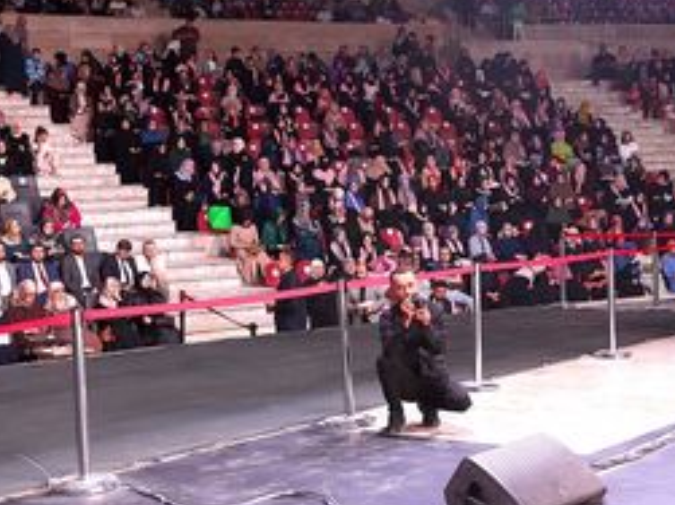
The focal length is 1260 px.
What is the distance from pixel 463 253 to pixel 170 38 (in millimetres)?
7983

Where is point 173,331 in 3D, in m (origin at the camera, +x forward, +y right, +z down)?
(12.60, -1.64, 0.79)

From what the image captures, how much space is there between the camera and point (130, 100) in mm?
17076

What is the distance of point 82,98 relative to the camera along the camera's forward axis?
1736 cm

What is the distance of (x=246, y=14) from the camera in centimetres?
2346

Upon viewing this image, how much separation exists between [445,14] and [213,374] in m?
17.6

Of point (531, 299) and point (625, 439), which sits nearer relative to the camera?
point (625, 439)

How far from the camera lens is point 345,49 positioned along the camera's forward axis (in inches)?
881

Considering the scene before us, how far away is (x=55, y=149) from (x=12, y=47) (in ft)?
7.52

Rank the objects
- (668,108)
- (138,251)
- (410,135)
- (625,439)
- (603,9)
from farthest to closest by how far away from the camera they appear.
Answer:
1. (603,9)
2. (668,108)
3. (410,135)
4. (138,251)
5. (625,439)

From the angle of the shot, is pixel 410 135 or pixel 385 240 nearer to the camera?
pixel 385 240

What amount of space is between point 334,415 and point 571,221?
31.6 feet

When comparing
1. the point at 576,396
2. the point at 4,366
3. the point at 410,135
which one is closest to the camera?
the point at 576,396

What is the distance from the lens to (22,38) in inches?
766

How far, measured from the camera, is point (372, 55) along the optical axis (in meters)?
22.6

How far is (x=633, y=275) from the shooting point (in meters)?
16.1

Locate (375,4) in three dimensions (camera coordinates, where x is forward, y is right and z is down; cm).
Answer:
(2504, 75, -491)

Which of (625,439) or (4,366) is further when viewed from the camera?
(4,366)

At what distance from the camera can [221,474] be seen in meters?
6.55

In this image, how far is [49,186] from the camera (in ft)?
49.4

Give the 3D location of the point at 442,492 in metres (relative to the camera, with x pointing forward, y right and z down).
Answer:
(5.95, 0.50, 1.15)

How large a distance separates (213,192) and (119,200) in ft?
4.04

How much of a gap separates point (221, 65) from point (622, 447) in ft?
49.7
